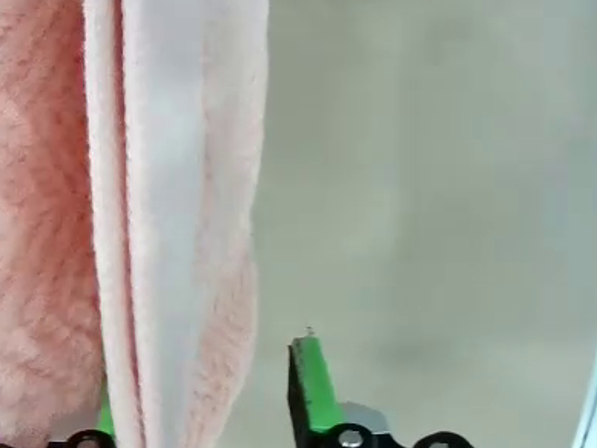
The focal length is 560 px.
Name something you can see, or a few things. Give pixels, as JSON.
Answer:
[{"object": "towel", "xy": [11, 152]}]

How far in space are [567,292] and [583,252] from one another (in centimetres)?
4.1

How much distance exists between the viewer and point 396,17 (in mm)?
470

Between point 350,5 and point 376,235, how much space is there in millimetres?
209

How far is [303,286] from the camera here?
520 millimetres

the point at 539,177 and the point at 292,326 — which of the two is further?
the point at 292,326

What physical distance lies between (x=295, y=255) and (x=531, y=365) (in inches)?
10.20

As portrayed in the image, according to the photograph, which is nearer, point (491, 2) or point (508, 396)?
point (491, 2)

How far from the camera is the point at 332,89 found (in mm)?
488

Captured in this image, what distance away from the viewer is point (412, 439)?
53.2cm

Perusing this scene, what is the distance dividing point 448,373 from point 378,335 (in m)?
0.082

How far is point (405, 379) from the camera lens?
1.716ft

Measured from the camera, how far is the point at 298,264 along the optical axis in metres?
0.517

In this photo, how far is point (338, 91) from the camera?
48.7cm

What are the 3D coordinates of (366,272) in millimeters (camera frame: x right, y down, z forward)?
(63, 44, 511)

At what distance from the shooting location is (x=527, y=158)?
47.7 centimetres

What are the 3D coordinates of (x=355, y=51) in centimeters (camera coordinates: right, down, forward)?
(5.3, -15.3, 48.0)
